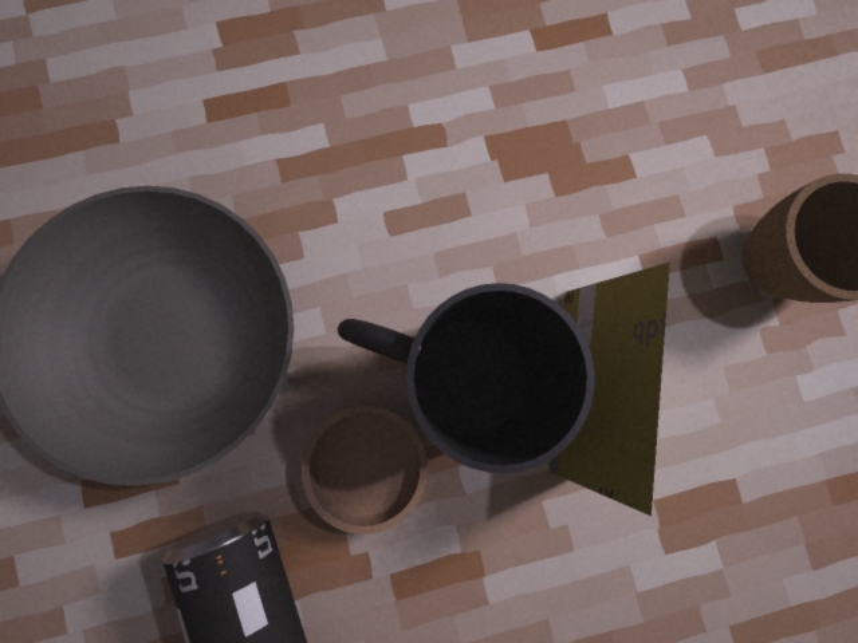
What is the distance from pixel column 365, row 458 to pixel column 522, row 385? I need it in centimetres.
10.1 cm
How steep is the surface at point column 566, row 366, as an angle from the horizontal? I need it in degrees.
90°
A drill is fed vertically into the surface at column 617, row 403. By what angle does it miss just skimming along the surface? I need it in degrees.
11°
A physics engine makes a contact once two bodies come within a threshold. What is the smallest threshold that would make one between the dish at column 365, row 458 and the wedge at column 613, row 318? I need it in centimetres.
7.3 cm
